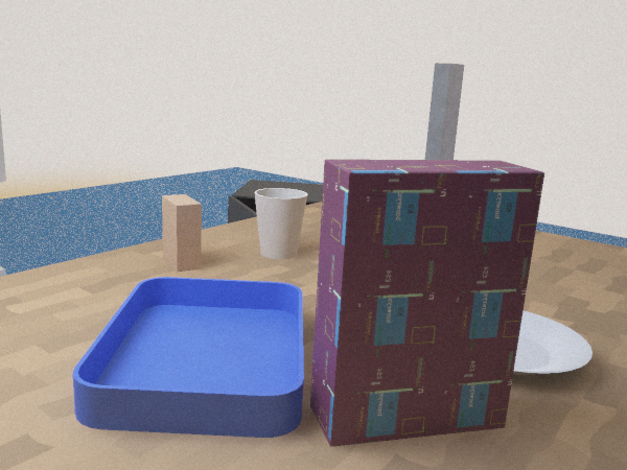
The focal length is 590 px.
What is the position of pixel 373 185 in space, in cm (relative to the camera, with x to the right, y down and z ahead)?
(4.3, -3.5, 42.6)

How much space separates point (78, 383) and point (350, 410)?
221 mm

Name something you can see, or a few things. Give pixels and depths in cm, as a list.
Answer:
- cup (279, 220): 91.6 cm
- tray (198, 355): 60.6 cm
- box (182, 232): 84.4 cm

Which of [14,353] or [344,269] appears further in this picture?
[14,353]

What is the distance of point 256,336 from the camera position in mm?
657

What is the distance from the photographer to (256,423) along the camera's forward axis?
1.573 ft

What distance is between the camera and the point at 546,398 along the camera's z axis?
575 mm

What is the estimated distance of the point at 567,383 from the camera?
605 millimetres

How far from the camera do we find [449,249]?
457 mm

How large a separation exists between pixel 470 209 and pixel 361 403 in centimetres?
17.4

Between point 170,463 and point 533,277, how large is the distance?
663 mm

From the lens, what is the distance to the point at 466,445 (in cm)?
49.3

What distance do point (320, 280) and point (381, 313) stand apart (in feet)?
0.207

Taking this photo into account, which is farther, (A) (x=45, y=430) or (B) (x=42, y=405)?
(B) (x=42, y=405)

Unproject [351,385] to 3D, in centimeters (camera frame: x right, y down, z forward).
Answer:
(3.0, 11.8, 46.7)

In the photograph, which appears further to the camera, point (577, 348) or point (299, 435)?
point (577, 348)

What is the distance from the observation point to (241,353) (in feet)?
2.023

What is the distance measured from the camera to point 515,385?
0.594 meters
